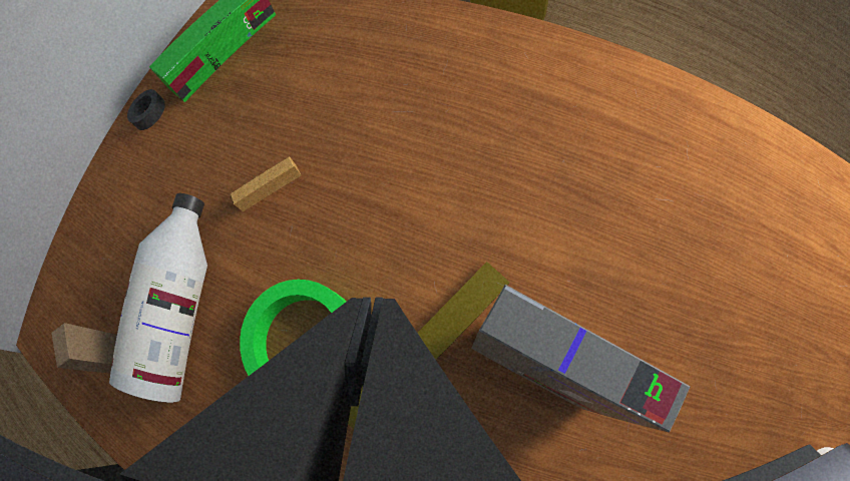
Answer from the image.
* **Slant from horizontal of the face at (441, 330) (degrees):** 0
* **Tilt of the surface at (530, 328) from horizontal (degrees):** 0
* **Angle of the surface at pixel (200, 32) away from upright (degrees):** 89
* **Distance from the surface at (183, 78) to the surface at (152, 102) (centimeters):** 6
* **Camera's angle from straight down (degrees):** 19
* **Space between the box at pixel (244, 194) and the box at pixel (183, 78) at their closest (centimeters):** 18
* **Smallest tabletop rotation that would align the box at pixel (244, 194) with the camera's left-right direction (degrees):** 30
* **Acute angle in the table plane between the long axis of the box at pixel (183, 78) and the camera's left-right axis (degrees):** 52
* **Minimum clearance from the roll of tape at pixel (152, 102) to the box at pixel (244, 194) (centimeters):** 20
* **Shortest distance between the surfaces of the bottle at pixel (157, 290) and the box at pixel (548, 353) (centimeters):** 24
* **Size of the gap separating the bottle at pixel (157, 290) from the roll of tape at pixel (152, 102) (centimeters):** 17
